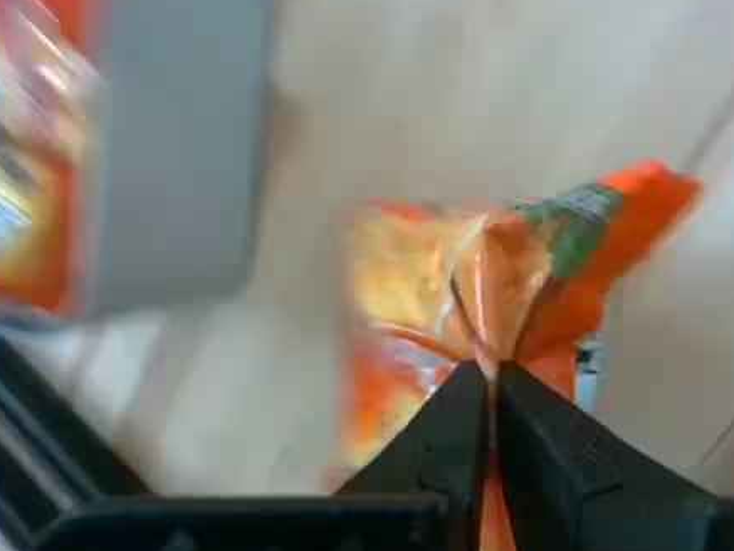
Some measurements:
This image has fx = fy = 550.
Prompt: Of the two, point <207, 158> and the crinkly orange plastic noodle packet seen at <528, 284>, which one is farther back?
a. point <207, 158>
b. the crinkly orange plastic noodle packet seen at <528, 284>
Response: a

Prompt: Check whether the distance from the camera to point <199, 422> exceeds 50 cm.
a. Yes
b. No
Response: b

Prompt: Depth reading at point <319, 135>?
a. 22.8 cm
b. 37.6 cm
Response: a

